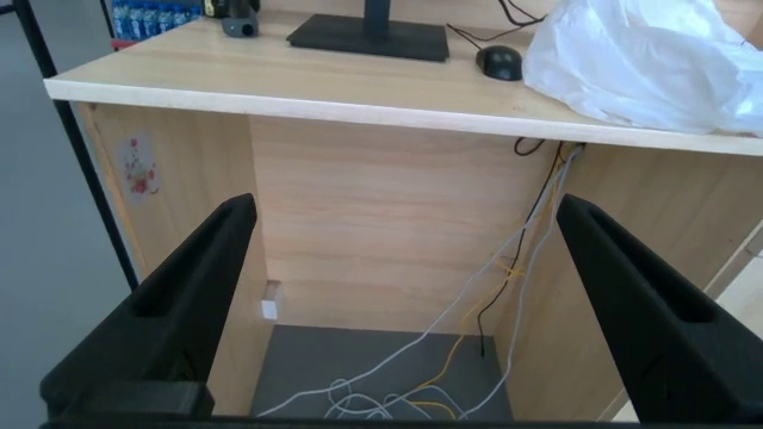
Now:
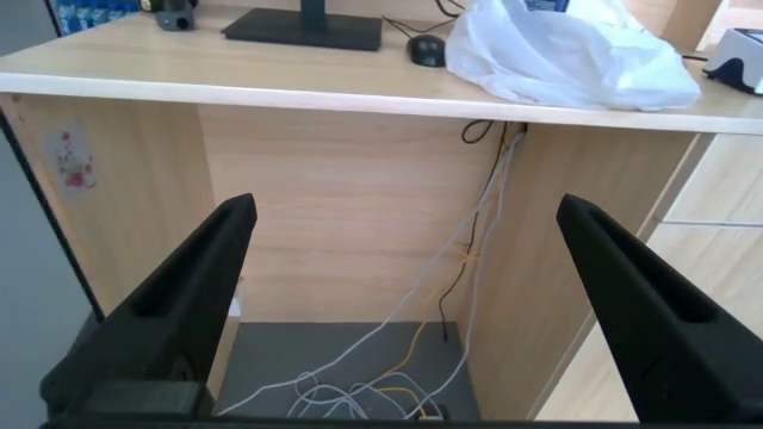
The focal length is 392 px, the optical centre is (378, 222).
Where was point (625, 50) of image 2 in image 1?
[753, 74]
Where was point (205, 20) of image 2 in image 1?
[269, 27]
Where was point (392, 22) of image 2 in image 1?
[457, 30]
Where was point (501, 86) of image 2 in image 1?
[590, 105]
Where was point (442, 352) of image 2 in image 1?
[480, 367]
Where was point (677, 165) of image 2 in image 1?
out of view
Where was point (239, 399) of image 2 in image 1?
[273, 405]
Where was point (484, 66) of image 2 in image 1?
[571, 82]
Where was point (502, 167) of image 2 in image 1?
[556, 182]
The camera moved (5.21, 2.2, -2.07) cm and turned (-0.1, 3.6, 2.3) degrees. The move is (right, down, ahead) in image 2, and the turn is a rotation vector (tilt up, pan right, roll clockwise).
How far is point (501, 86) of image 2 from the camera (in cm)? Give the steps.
Same point in image 1: (590, 105)
Lens distortion: small
Without the rotation = (590, 105) rotated by (0.1, -3.6, -2.3) degrees = (555, 100)
Disparity in x = 555 − 501 = 54 px
Pixels from centre = 555 − 378 = 177 px
Depth = (focal length × move right − pixels from centre × move ahead) ÷ disparity = (392 × 5.21 − 177 × (-2.07)) ÷ 54 = (2042.32 − (-366.39)) ÷ 54 = 2408.71 ÷ 54 = 44.6 cm
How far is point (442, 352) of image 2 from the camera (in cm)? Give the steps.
Same point in image 1: (480, 367)
Lens distortion: small
Without the rotation = (480, 367) rotated by (0.1, -3.6, -2.3) degrees = (460, 360)
Disparity in x = 460 − 442 = 18 px
Pixels from centre = 460 − 378 = 82 px
Depth = (focal length × move right − pixels from centre × move ahead) ÷ disparity = (392 × 5.21 − 82 × (-2.07)) ÷ 18 = (2042.32 − (-169.74)) ÷ 18 = 2212.06 ÷ 18 = 122.9 cm
